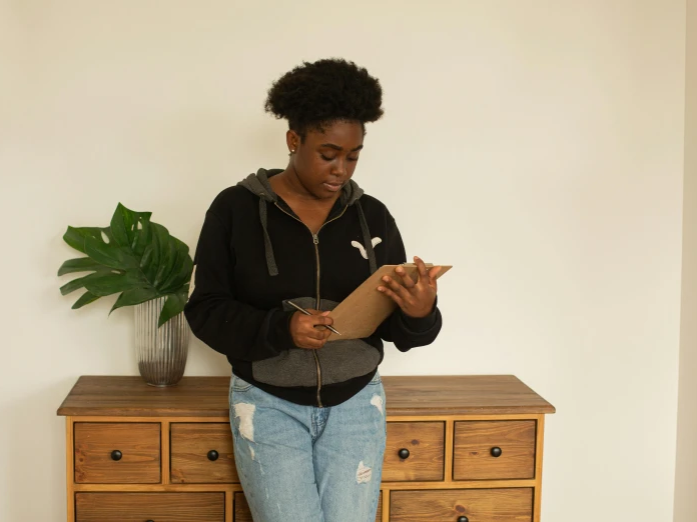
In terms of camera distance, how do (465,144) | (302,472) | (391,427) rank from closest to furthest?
1. (302,472)
2. (391,427)
3. (465,144)

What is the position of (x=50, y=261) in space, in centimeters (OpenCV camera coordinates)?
(-101, 0, 260)

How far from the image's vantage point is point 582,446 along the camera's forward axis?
282 cm

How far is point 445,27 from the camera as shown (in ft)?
8.79

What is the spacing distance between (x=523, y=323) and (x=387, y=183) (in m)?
0.71

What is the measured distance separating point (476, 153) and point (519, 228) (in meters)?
0.31

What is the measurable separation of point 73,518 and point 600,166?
6.90 ft

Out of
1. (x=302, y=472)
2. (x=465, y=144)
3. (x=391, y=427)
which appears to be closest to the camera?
(x=302, y=472)

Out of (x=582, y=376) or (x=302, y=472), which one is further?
(x=582, y=376)

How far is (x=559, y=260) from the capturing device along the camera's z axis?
9.12 feet

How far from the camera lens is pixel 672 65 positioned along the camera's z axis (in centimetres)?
277

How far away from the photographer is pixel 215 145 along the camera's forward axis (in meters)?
2.62

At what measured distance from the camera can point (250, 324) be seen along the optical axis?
71.8 inches

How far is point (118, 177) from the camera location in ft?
8.51

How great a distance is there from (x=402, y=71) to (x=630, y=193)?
943 mm

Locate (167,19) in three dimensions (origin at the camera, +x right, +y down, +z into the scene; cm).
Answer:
(-61, -81, 258)

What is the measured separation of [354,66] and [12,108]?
1.31 metres

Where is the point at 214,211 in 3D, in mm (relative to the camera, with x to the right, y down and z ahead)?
(-340, -126, 1949)

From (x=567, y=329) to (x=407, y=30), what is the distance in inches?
47.9

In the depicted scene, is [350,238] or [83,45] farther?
[83,45]

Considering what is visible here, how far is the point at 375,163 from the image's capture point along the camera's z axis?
8.78 feet

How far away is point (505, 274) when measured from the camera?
9.05 feet

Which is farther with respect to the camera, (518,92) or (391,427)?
(518,92)
